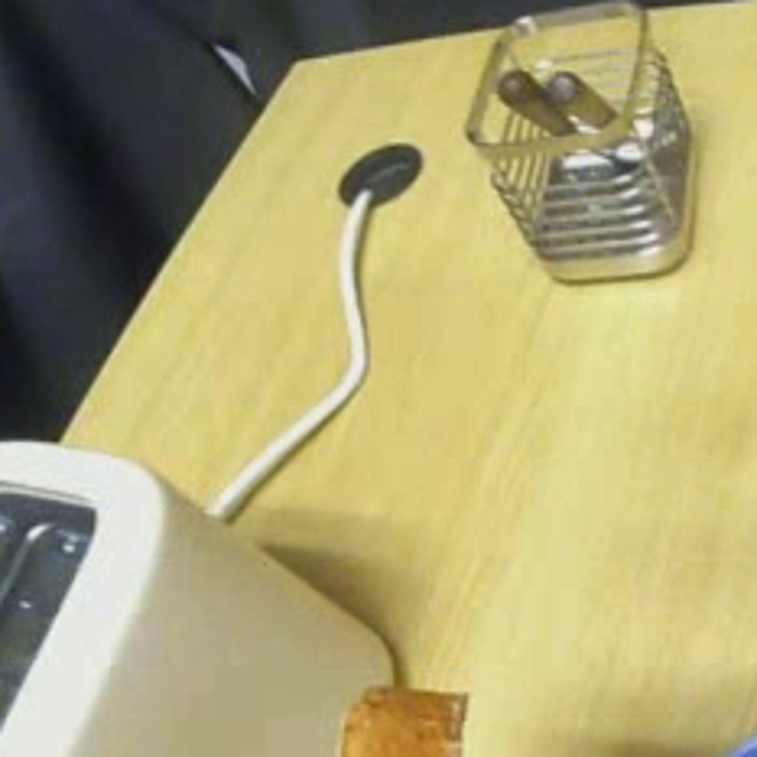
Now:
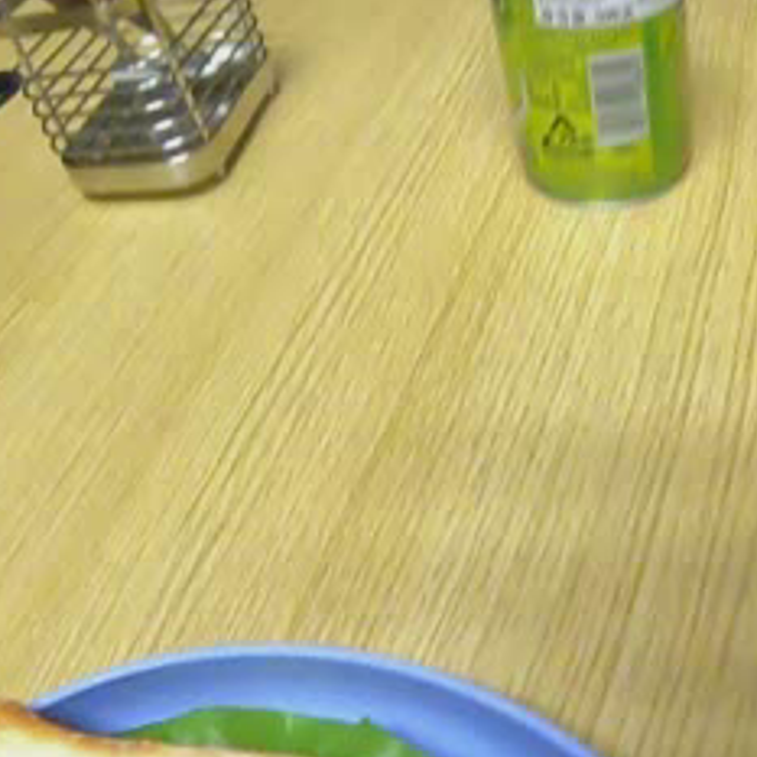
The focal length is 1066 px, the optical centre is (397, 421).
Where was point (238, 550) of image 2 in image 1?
out of view
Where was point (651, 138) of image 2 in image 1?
out of view
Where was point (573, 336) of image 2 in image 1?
out of view
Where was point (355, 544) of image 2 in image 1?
out of view
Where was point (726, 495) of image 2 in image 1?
out of view
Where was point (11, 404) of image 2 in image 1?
[569, 484]
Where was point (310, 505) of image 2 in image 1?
out of view
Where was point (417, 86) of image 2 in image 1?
out of view
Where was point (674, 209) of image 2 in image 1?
out of view
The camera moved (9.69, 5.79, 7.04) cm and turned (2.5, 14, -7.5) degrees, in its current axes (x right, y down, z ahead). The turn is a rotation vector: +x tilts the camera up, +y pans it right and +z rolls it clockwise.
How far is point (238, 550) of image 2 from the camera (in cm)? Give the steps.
Same point in image 1: out of view, so can't triangulate
Depth by eye ≈ 29.9 cm
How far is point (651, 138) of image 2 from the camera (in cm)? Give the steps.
Same point in image 1: out of view, so can't triangulate
Depth by eye ≈ 33.6 cm
